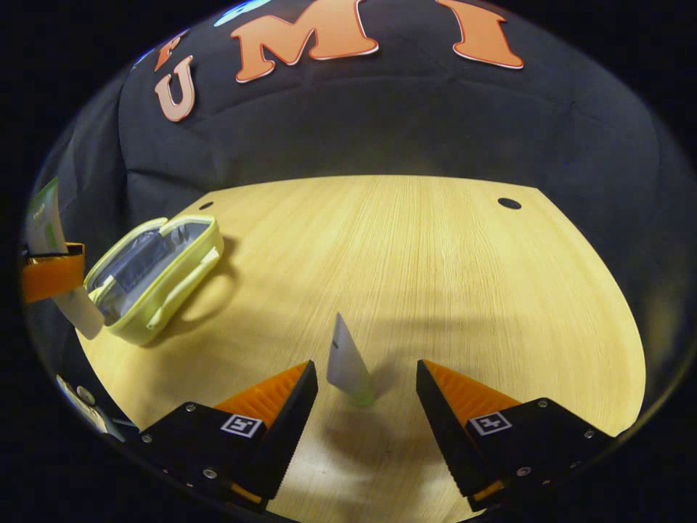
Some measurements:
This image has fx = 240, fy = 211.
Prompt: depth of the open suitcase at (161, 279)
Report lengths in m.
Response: Approx. 0.244 m.

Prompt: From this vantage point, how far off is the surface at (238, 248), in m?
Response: Approx. 0.404 m.

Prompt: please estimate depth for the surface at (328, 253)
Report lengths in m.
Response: Approx. 0.350 m.

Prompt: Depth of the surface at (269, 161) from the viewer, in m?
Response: Approx. 0.624 m.

